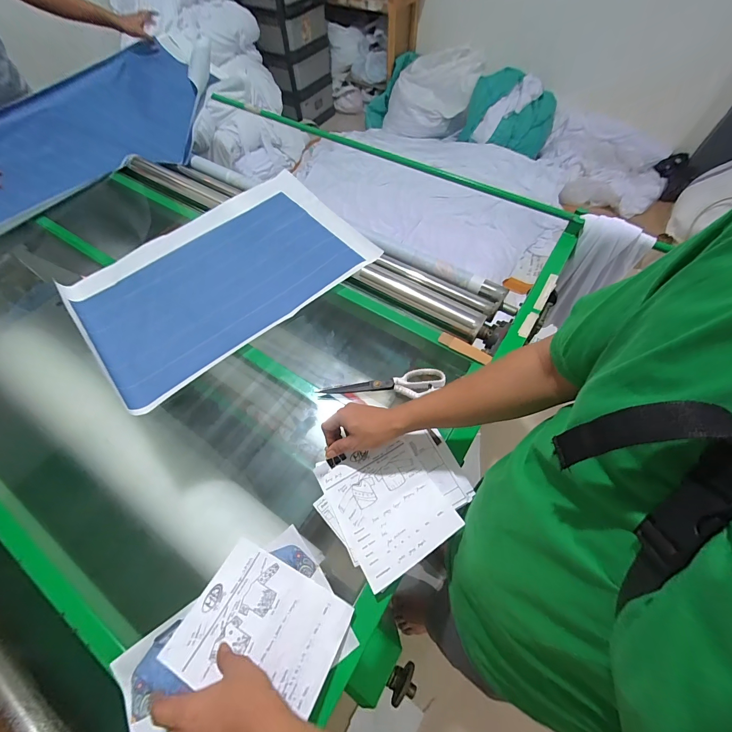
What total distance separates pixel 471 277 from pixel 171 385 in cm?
77.2

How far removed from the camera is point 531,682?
1.121ft

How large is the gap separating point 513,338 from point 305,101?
2.305 m

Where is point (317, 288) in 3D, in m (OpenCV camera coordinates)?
(-0.115, -0.183, 0.782)

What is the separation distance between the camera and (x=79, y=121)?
42.67 inches

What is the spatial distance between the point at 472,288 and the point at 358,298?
347mm

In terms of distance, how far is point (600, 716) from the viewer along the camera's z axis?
0.867 ft

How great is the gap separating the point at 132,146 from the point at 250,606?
141.7cm

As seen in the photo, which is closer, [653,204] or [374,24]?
[374,24]

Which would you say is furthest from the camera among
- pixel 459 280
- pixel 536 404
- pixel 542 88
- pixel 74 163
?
pixel 542 88

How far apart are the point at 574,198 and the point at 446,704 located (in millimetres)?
2520

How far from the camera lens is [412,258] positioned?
951 mm

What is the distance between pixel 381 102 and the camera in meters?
2.217

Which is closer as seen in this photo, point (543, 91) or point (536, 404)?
point (536, 404)

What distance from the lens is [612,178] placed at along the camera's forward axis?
203.4 cm

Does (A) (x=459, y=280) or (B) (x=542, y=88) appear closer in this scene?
(A) (x=459, y=280)

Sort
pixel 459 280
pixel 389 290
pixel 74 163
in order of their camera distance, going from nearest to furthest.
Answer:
1. pixel 389 290
2. pixel 459 280
3. pixel 74 163

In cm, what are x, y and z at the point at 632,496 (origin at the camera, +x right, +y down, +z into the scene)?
(17.5, 8.6, 21.8)

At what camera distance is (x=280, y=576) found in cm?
49.0

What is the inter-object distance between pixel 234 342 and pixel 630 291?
27.08 inches

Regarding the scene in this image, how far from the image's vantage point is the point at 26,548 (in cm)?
52.3

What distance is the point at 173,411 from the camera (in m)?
1.054

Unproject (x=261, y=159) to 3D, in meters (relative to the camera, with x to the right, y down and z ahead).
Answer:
(-0.619, -1.227, 1.970)
